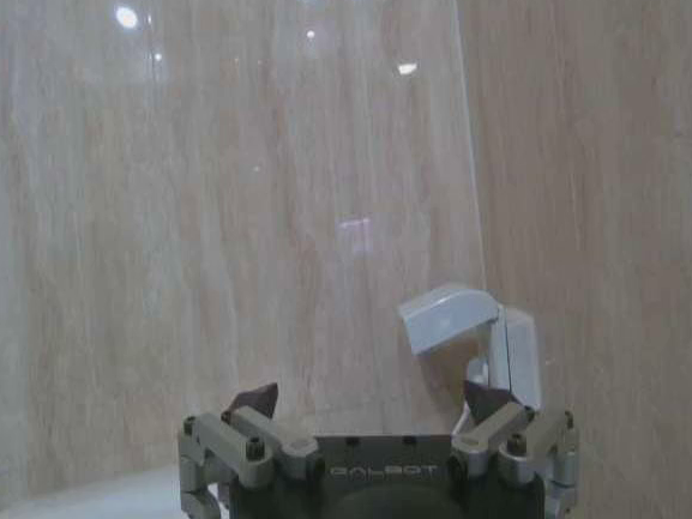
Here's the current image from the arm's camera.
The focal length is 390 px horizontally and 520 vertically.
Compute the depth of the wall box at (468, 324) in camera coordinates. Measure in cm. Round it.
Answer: 43 cm
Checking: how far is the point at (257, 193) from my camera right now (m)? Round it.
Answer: 0.59 m
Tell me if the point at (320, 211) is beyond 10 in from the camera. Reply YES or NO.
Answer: YES
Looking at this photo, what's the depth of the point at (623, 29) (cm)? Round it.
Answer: 32 cm
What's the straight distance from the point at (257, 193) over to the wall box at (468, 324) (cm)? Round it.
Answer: 34 cm
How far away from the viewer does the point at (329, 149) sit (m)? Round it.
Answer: 0.59 m
